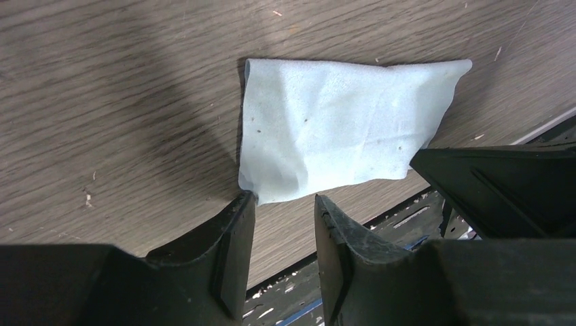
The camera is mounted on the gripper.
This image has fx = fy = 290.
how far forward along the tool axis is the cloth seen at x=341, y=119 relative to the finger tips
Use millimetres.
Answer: That'd be 30 millimeters.
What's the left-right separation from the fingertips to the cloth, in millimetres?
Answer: For the cloth: 29 millimeters to the right.
